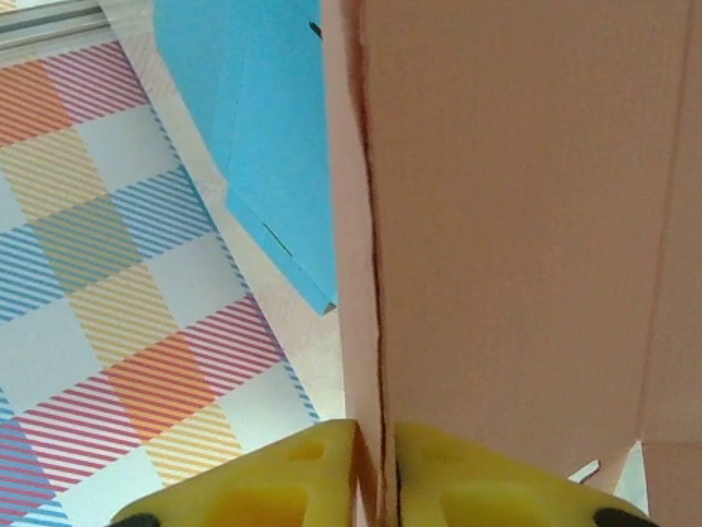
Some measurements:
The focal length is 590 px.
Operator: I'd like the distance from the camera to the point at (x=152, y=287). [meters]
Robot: Roughly 0.664 m.
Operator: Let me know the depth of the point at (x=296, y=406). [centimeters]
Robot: Roughly 70.4 cm.
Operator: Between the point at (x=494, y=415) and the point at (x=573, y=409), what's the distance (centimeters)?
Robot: Roughly 2.7 cm.
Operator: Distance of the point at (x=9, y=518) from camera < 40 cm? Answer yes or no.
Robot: No.
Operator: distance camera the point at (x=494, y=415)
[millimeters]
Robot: Roughly 145 mm.
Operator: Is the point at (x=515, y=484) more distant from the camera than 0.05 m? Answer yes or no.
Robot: Yes.
